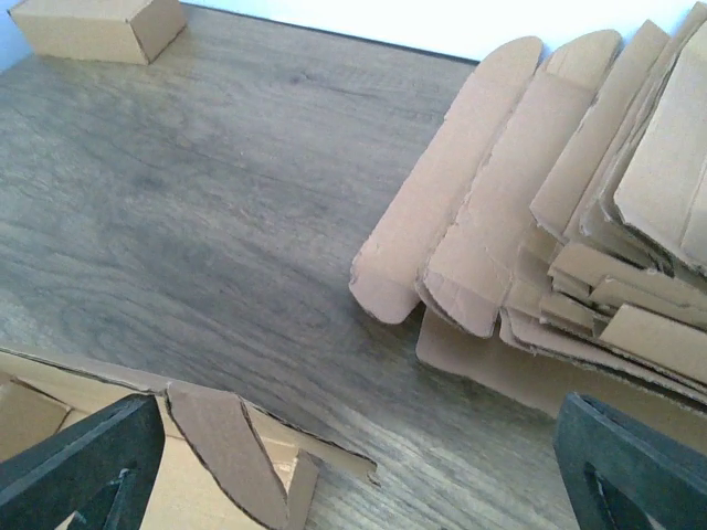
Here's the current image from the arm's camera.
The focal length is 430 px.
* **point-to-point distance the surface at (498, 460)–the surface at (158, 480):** 20.2 centimetres.
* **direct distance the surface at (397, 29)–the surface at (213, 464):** 52.0 centimetres.
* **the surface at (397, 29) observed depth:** 50.1 centimetres.
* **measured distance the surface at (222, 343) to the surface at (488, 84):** 34.3 centimetres.
